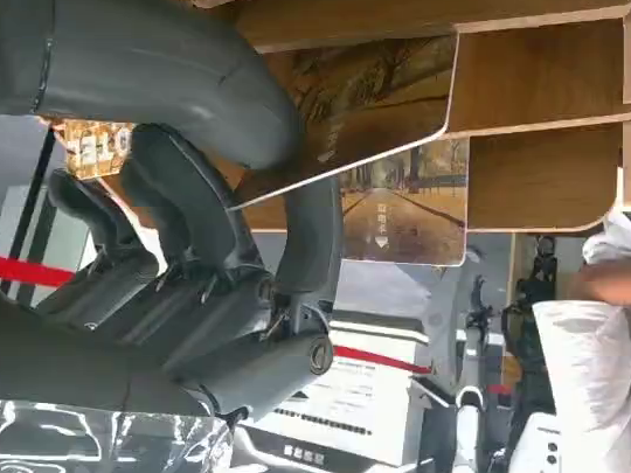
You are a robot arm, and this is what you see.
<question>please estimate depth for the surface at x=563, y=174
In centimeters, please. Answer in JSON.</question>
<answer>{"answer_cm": 15.1}</answer>
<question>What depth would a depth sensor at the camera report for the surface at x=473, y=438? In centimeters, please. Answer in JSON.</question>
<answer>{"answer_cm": 186.2}</answer>
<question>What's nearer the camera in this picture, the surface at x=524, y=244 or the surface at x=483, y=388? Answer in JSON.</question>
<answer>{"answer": "surface at x=483, y=388"}</answer>
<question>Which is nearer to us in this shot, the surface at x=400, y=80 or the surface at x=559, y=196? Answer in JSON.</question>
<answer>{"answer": "surface at x=400, y=80"}</answer>
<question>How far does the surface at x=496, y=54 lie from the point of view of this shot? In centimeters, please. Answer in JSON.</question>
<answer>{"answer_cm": 14.3}</answer>
